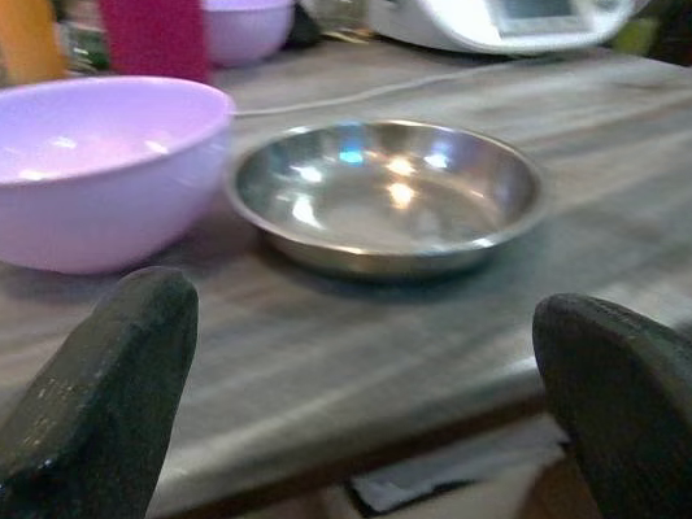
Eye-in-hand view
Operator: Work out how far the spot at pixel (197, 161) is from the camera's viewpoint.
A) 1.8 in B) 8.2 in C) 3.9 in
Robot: B
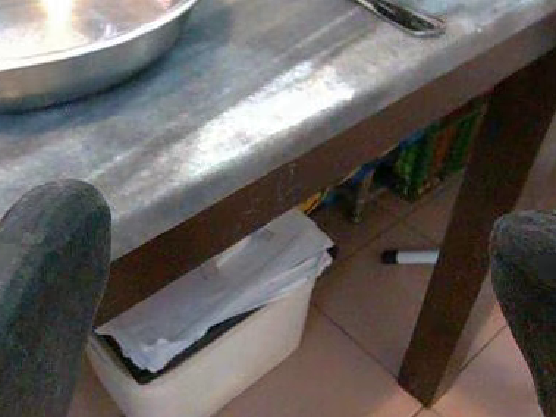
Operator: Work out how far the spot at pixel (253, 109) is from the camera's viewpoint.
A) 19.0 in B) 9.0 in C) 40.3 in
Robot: B
